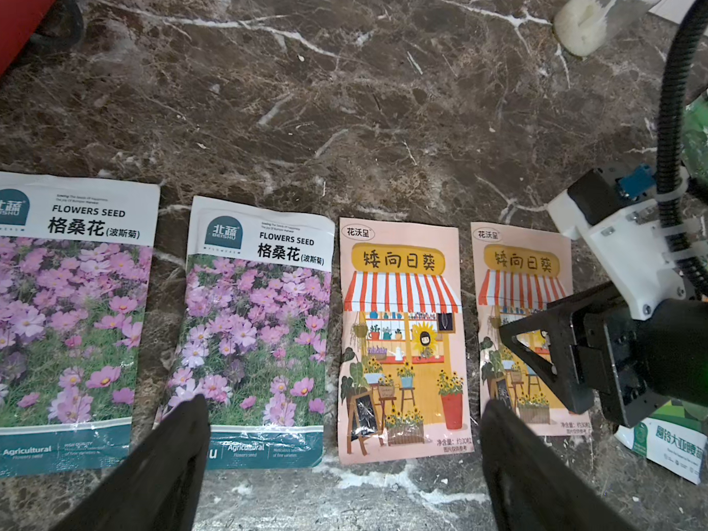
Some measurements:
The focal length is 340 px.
> If the white header located at (11, 204) and the pink-orange shopfront seed packet located at (403, 404) swapped places, which way would the pink-orange shopfront seed packet located at (403, 404) have to move across the image, left or right?
(A) right
(B) left
(B) left
> Coming at the white header located at (11, 204) from the side nearest the gripper: is that from the left or right in the image?
(A) right
(B) left
(A) right
> From the camera's view, which side of the gripper is the pink-orange shopfront seed packet located at (403, 404) not on, left or right?
(A) right
(B) left
(B) left
